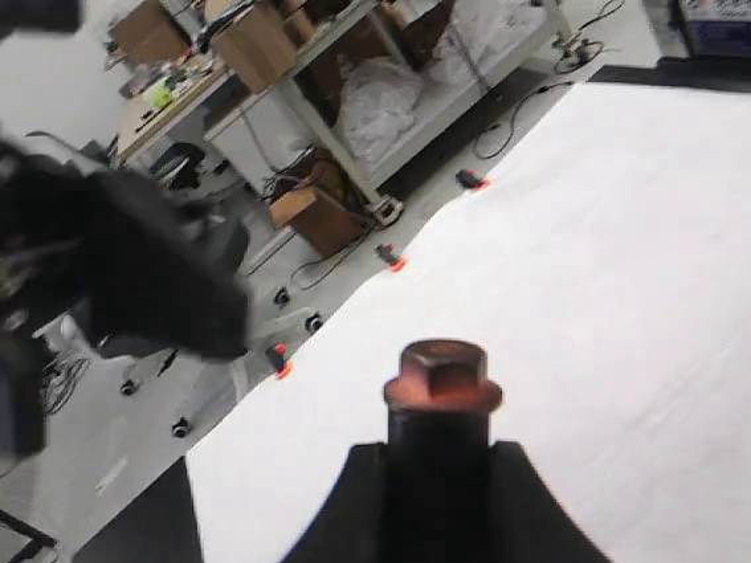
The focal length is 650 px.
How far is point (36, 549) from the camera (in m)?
2.258
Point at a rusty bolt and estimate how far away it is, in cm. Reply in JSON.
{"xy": [443, 378], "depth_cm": 10.3}
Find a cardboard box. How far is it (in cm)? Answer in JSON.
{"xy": [254, 47], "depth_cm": 191.4}
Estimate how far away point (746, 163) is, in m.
0.496
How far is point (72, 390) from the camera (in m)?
3.096
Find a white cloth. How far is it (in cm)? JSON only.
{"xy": [645, 268], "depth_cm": 48.5}
